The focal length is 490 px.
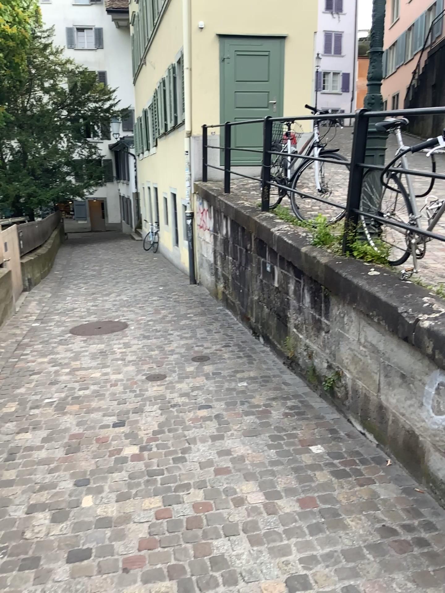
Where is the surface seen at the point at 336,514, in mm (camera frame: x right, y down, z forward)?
(558, 1093, 2400)

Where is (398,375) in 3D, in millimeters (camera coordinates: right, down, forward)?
(989, 477, 2752)

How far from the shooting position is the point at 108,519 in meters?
2.45

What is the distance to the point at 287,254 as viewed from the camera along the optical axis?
4.12 metres

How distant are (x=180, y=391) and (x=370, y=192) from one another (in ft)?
7.04

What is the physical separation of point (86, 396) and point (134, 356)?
99cm

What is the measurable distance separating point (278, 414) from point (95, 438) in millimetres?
1285

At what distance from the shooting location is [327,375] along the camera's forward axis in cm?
376

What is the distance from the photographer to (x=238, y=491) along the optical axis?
263 centimetres

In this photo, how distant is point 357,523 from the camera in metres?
2.32

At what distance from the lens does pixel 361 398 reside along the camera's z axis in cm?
322

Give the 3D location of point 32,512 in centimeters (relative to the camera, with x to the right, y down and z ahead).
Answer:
(-97, 114, 254)

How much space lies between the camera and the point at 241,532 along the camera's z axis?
7.55 ft

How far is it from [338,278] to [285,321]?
1426mm

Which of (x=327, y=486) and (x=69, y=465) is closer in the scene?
(x=327, y=486)

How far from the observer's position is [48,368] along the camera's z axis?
4781 mm

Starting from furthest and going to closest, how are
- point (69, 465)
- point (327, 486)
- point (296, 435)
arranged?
point (296, 435), point (69, 465), point (327, 486)

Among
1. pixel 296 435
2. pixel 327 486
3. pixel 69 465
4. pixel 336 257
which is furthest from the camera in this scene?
pixel 336 257

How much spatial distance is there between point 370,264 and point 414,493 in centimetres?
141

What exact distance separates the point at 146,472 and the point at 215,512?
57 cm

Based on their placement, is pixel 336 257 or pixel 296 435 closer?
pixel 296 435

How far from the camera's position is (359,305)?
3080mm
